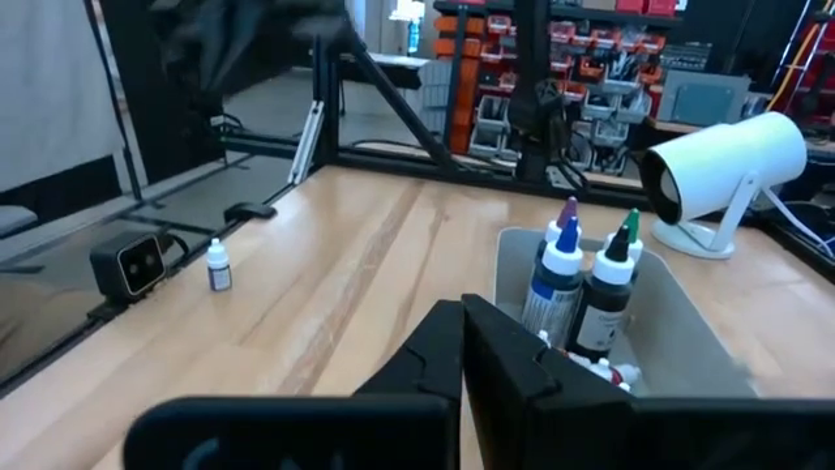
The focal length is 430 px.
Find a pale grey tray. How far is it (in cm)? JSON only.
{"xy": [668, 341], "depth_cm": 31.9}
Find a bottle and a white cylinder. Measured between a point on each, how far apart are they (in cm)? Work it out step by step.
Bottle: at (607, 285), depth: about 31.1 cm
White cylinder: at (709, 157), depth: about 50.7 cm
Difference in the image plane: about 24.8 cm
Depth difference = 50.7 - 31.1 = 19.6 cm
Distance = sqrt(difference in the image plane^2 + depth difference^2) = sqrt(24.8^2 + 19.6^2) = 31.6 cm
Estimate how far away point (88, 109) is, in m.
2.093
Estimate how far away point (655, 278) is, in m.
0.351
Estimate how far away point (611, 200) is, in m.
0.696
